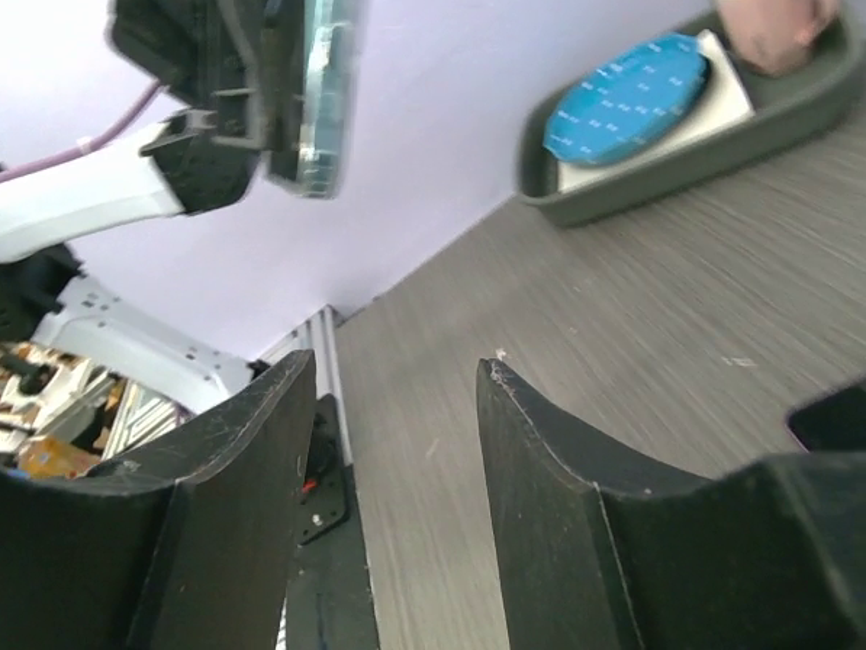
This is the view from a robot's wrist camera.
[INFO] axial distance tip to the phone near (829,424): 0.095 meters.
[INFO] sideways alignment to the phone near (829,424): Right 0.284 meters.
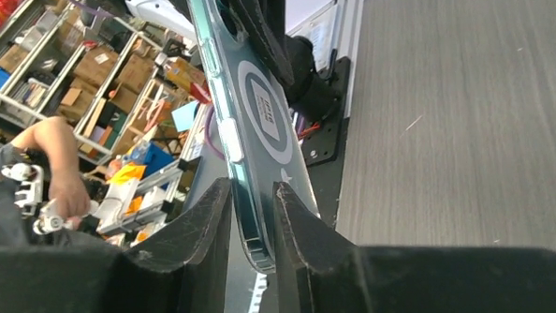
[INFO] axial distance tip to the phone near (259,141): 0.023 meters.
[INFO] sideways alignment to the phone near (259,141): Right 0.004 meters.
